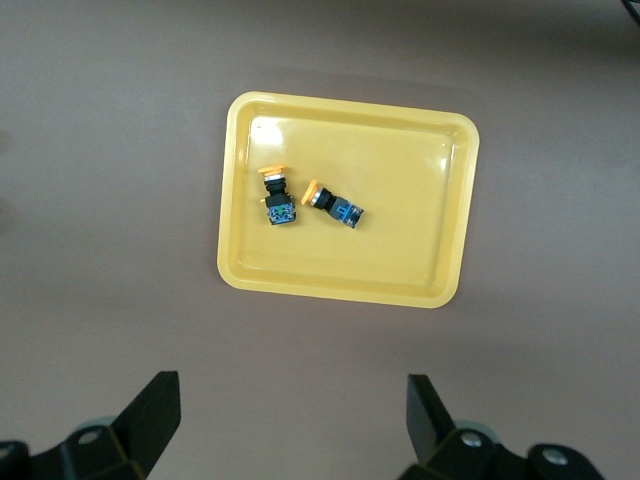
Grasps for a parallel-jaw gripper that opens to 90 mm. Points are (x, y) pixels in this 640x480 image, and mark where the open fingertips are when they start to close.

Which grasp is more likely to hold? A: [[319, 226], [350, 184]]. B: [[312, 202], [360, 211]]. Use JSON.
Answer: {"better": "A", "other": "too_narrow"}

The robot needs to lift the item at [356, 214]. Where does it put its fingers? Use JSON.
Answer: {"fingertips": [[323, 220], [341, 189]]}

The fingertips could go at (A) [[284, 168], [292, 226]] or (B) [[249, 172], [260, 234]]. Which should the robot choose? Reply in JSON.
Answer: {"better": "A", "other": "misses"}

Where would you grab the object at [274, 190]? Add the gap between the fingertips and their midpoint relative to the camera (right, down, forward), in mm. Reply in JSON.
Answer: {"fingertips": [[268, 168], [291, 226]], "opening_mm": 87, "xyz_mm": [-60, -61, 543]}

